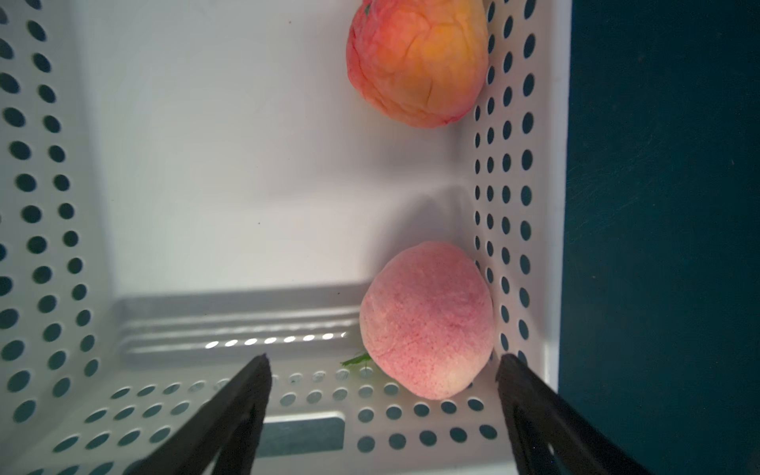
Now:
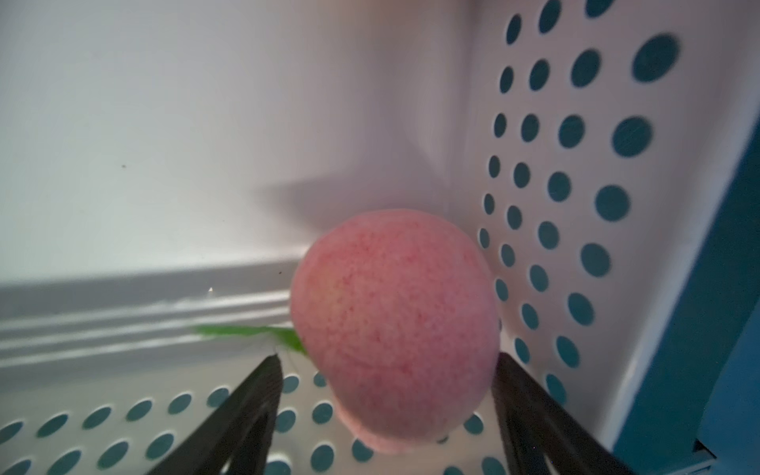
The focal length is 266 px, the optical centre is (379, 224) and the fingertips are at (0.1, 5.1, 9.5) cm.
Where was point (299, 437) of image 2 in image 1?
[350, 404]
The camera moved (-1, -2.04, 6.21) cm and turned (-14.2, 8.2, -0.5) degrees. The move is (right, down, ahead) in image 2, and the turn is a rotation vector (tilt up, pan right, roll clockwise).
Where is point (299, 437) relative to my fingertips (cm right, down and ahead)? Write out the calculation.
In image 1: (350, 404)
Lens distortion: small
With the camera's turn undone = (350, 404) rotated by (14.2, -8.2, 0.5) degrees = (315, 323)
Disparity in y = 323 - 437 = -114 px
Pixels from centre = 323 - 224 = 99 px
Depth = (focal length * move down - pixels from centre * move ahead) / disparity = (266 * (-2.04) - 99 * 6.21) / (-114) = (-542.64 - 614.79) / (-114) = -1157.43 / (-114) = 10.2 cm
Right of the camera ~ -3.1 cm
Down from the camera ~ 7.6 cm
From the fingertips = (right, down, depth) - fingertips = (-3.1, 7.6, 10.2) - (0.1, 5.1, 9.5) = (-3.2, 2.5, 0.7) cm
Between the fingers? no
